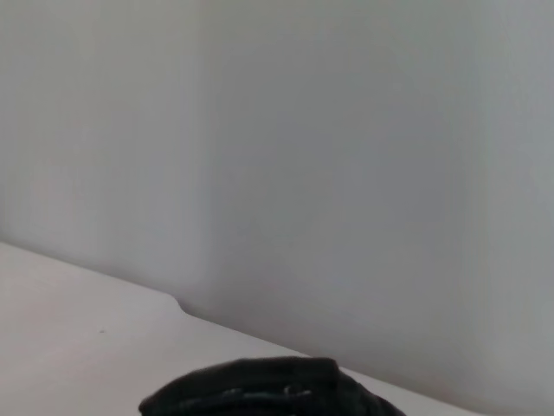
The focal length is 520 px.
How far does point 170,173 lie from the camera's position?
58.5cm

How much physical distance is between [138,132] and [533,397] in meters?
0.468

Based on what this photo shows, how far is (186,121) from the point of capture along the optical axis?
550 millimetres

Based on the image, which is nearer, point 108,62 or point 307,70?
point 307,70

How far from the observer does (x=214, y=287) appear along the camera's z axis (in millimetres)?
596

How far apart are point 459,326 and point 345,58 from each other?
243 mm

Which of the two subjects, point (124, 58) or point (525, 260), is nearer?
point (525, 260)

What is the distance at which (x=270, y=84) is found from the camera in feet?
1.578

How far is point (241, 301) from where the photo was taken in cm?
57.8

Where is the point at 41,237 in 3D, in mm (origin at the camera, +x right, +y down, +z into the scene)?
(-350, 40, 767)

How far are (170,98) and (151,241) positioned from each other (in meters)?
0.180

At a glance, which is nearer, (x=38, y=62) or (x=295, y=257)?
(x=295, y=257)

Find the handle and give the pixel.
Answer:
(260, 391)

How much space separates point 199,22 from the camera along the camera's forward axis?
1.650ft

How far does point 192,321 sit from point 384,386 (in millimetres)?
222

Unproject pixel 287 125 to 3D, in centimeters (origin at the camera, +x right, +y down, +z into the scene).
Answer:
(0.4, -7.8, 48.3)

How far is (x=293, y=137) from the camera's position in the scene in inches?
19.04

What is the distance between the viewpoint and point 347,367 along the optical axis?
1.697 feet
